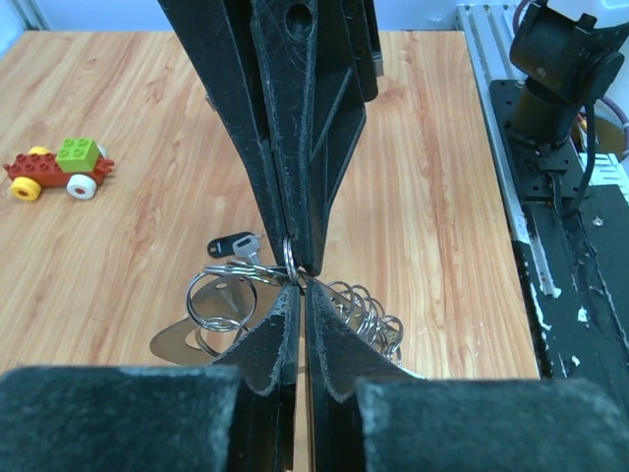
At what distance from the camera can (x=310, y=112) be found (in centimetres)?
13.3

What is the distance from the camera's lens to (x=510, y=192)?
0.450 metres

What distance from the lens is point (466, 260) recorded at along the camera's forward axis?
0.401 meters

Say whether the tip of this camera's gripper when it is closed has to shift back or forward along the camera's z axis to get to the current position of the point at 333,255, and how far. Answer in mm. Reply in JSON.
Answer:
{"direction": "forward", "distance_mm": 261}

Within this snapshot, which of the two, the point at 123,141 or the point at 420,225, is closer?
the point at 420,225

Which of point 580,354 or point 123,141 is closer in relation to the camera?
point 580,354

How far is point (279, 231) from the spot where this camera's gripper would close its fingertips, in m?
0.023

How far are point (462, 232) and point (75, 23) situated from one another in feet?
2.445

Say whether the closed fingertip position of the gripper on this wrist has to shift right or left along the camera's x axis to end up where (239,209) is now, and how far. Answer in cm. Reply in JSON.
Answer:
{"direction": "left", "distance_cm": 7.5}

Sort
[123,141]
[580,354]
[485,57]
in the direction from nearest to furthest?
1. [580,354]
2. [123,141]
3. [485,57]

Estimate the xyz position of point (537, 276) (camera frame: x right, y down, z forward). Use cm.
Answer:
(20.2, 3.7, 38.8)

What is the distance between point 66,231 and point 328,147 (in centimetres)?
38.3

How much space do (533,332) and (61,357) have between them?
0.405 meters

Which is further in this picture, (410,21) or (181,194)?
(410,21)

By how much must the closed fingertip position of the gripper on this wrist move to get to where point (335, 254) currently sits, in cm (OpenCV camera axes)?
(2.4, -0.1, 26.1)

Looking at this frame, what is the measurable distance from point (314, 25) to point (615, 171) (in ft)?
1.534

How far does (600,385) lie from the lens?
1.083 ft

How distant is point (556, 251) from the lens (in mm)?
404

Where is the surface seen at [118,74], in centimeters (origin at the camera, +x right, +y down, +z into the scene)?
(-28.3, -23.4, 60.7)

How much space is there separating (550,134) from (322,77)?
0.395 m

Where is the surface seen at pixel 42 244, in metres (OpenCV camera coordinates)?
(-0.281, 0.009, 0.431)

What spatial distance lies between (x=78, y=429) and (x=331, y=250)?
38.4 cm

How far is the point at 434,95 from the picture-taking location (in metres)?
0.549

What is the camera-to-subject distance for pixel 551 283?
1.260 ft

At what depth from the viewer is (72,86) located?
1.954 ft

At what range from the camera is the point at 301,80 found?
0.129 m

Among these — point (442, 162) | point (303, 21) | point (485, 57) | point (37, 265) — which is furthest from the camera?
point (485, 57)
